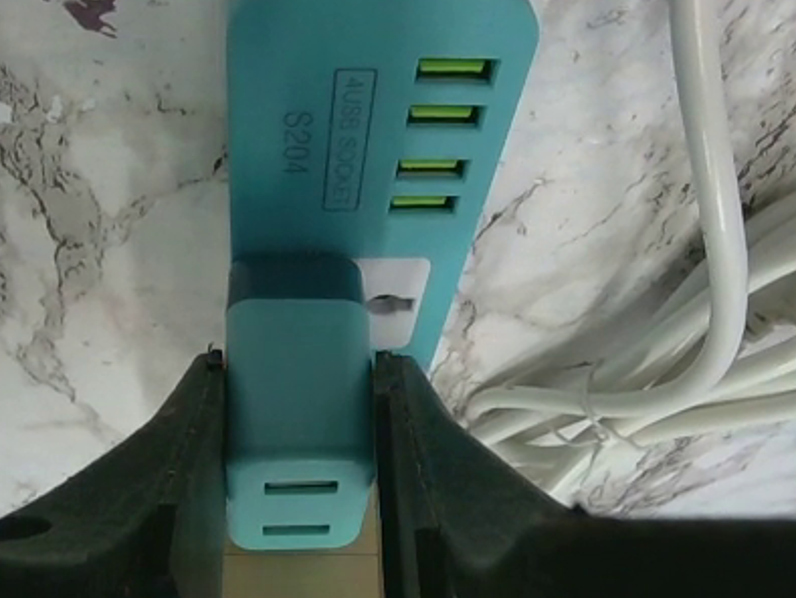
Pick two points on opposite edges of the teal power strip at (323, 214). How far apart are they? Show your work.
Physical size: about 4.7 cm
Endpoints: (231, 215), (480, 213)
Size in pixels = sqrt((480 - 231)^2 + (215 - 213)^2) = 249 px
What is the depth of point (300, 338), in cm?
14.2
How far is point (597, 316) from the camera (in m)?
0.25
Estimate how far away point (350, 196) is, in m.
0.14
